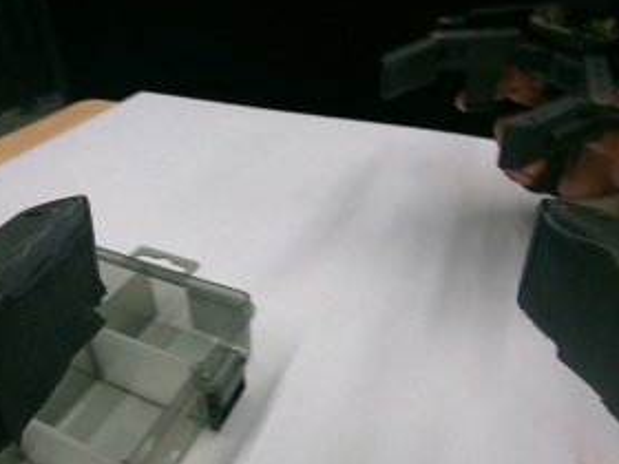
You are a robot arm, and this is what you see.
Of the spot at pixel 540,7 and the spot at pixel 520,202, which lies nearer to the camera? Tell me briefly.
Looks like the spot at pixel 540,7.
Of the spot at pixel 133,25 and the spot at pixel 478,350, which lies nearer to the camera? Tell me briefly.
Looks like the spot at pixel 478,350.
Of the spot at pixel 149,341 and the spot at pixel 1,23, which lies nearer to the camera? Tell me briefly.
Looks like the spot at pixel 149,341.
